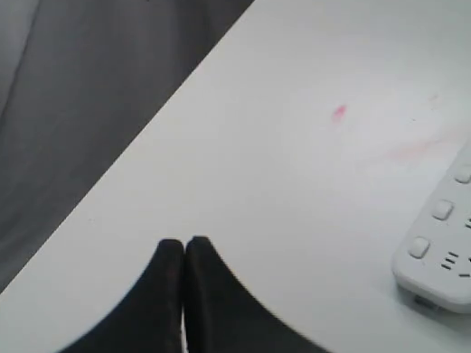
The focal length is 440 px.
Q1. Advance the TCP 33 cm along its approach direction: would it remain short of the power strip seen at (x=439, y=248)?
A1. No

Q2. Left or right of the claw is the power strip seen at (x=439, y=248)?
A2. right

